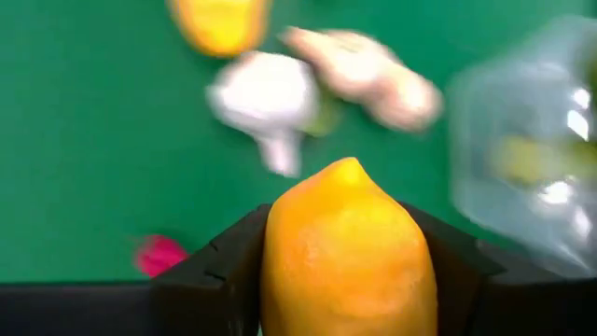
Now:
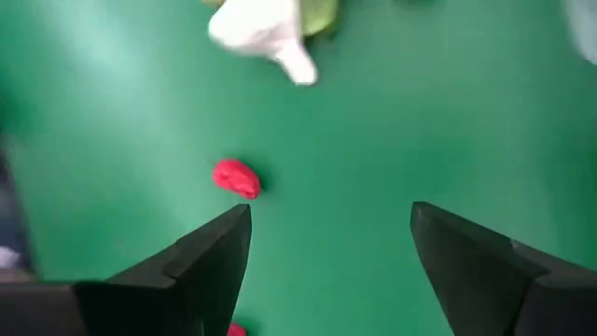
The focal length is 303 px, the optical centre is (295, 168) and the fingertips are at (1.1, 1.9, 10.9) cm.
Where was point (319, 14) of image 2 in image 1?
[322, 120]
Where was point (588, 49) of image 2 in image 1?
[467, 212]
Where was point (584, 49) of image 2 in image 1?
[464, 211]
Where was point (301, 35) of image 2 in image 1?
[300, 129]
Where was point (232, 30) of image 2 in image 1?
[240, 99]
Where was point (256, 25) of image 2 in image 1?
[261, 104]
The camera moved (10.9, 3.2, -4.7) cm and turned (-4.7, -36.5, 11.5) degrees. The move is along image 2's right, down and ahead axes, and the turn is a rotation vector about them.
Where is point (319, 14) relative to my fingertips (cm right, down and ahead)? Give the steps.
Same point in image 1: (322, 120)
Lens distortion: small
With the camera's turn undone = (322, 120) rotated by (4.7, 36.5, -11.5) degrees = (546, 43)
Shift in x = 546 - 319 = 227 px
Pixels from centre = 546 - 295 = 251 px
Depth = (focal length · move right - pixels from centre · move ahead) / shift = (303 · 10.9 - 251 · (-4.7)) / 227 = (3302.7 - (-1179.7)) / 227 = 4482.4 / 227 = 19.7 cm
Right of the camera = (x - centre x) · depth / focal length = (319 - 295) · 19.7 / 303 = 1.6 cm
Down from the camera = (y - centre y) · depth / focal length = (14 - 168) · 19.7 / 303 = -10.0 cm
Offset = (right, down, depth) - fingertips = (1.6, -10.0, 19.7) - (1.1, 1.9, 10.9) = (0.5, -11.9, 8.8) cm
Would closing now pinch that exact spot? no
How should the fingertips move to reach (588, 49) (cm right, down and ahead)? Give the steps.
Same point in image 1: (467, 212)
Lens distortion: small
With the camera's turn undone = (467, 212) rotated by (4.7, 36.5, -11.5) degrees = (986, 111)
Shift in x = 986 - 588 = 398 px
Pixels from centre = 986 - 295 = 691 px
Depth = (focal length · move right - pixels from centre · move ahead) / shift = (303 · 10.9 - 691 · (-4.7)) / 398 = (3302.7 - (-3247.7)) / 398 = 6550.4 / 398 = 16.5 cm
Right of the camera ≈ 16.1 cm
Down from the camera ≈ -6.6 cm
Offset = (right, down, depth) - fingertips = (16.1, -6.6, 16.5) - (1.1, 1.9, 10.9) = (15.0, -8.5, 5.6) cm
Would closing now pinch that exact spot? no
